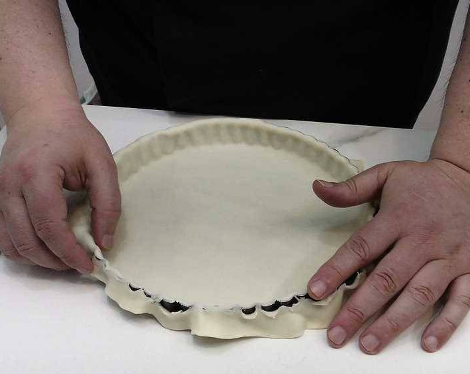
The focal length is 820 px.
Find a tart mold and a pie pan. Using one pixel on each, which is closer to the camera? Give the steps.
Tart mold: pixel (215, 316), depth ≈ 63.2 cm
Pie pan: pixel (224, 228), depth ≈ 72.2 cm
Comparison: 63.2 < 72.2
Closer to the camera: tart mold
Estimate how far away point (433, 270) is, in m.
0.652
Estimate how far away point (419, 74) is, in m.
0.882
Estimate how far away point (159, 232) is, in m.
0.717
